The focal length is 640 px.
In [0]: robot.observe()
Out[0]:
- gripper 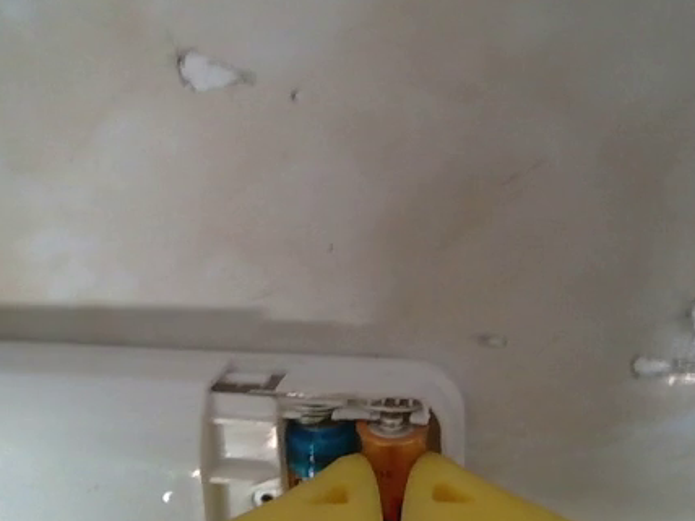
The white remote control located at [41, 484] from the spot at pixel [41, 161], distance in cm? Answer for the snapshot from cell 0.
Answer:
5.0 centimetres
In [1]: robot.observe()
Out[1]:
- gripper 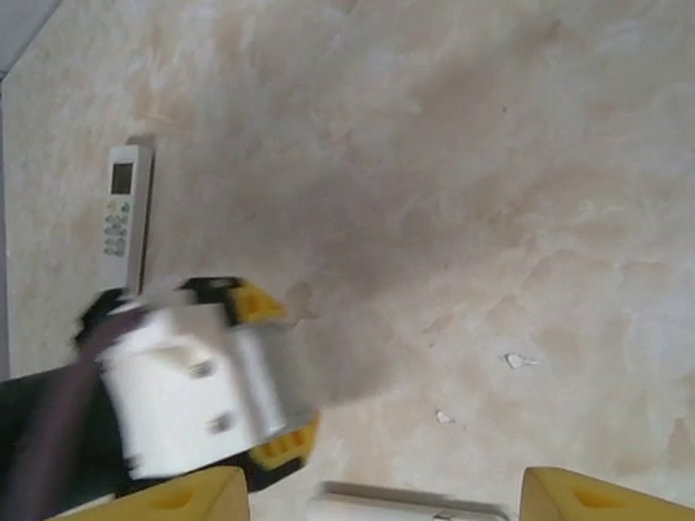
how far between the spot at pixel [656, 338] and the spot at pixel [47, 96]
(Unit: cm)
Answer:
70.3 centimetres
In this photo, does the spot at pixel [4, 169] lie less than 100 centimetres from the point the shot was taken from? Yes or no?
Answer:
yes
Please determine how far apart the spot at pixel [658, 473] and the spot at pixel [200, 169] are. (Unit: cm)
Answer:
37.6 centimetres
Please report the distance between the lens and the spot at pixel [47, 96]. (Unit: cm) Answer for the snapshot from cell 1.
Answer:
73.3 centimetres
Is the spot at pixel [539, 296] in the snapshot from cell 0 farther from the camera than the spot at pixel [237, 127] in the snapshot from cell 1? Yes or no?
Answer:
no
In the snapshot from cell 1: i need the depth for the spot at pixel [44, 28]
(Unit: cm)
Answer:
75.7 centimetres
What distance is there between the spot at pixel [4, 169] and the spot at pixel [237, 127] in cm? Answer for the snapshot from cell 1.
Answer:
51.3 centimetres
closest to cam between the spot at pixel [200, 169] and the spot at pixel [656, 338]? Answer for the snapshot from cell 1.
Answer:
the spot at pixel [656, 338]
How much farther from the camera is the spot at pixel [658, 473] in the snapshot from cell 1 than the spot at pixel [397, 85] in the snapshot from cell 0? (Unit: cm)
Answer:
15.5 centimetres
